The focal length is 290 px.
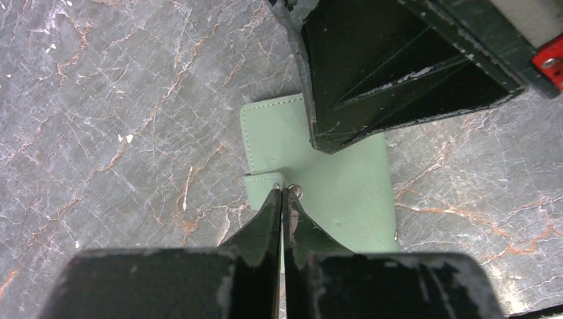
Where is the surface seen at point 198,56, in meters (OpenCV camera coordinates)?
(-0.053, -0.063, 0.173)

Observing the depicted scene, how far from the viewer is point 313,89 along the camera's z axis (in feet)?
0.32

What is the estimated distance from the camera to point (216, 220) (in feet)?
0.65

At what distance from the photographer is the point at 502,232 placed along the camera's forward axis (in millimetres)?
162

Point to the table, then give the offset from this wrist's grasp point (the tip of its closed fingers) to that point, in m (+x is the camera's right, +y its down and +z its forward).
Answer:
(99,133), offset (-0.130, -0.038, 0.052)

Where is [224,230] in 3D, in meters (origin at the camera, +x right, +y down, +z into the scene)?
(-0.043, 0.049, 0.199)

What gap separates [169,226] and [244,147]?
8.6cm

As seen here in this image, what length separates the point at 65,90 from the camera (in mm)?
199

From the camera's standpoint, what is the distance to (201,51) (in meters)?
0.17

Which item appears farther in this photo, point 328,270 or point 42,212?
point 42,212

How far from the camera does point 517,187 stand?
0.506ft

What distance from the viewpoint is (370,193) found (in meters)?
0.16

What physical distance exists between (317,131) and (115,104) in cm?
15.0

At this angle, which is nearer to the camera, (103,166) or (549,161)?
(549,161)

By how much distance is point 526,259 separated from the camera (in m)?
0.16

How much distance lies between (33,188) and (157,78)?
0.484 ft

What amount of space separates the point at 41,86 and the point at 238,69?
14.9 centimetres

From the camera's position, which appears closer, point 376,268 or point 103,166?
point 376,268

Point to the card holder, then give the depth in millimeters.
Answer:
(345,206), 164 millimeters
